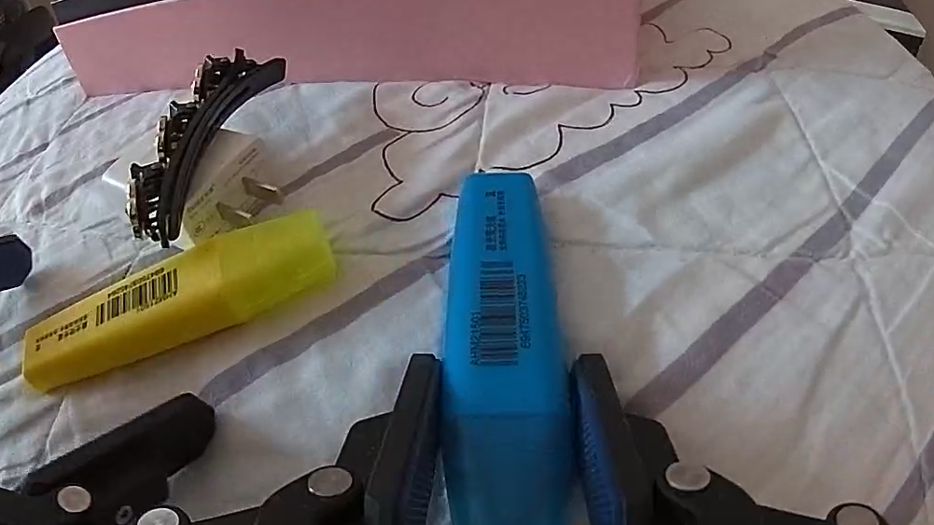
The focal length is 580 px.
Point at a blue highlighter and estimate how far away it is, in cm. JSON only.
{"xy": [505, 409], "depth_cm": 10.1}
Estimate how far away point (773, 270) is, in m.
0.135
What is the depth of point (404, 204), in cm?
16.4
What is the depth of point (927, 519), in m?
0.085
